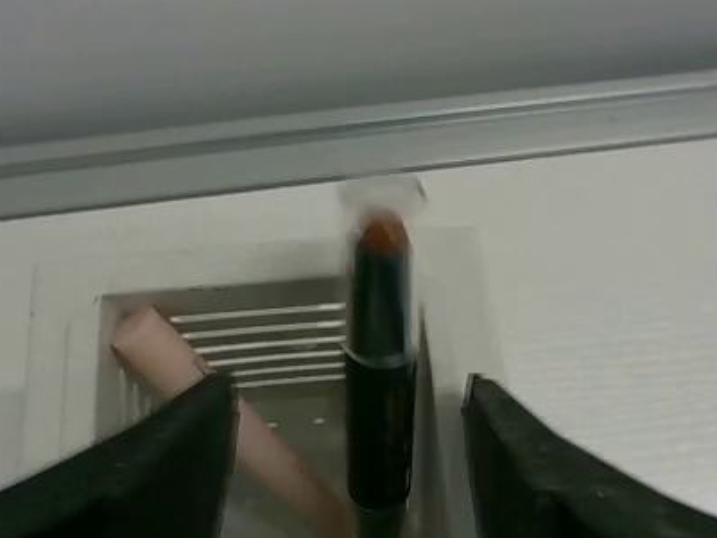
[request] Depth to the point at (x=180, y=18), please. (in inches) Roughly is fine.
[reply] Roughly 13 inches.
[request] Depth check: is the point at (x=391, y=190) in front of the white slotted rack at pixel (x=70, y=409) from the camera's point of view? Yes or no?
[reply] No.
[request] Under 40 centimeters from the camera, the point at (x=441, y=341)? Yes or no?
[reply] Yes.
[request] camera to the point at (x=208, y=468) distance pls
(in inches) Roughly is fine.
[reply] Roughly 5 inches.
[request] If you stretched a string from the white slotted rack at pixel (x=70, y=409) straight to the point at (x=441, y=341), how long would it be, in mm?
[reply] Roughly 81 millimeters.
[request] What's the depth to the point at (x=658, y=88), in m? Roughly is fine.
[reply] Roughly 0.36 meters.
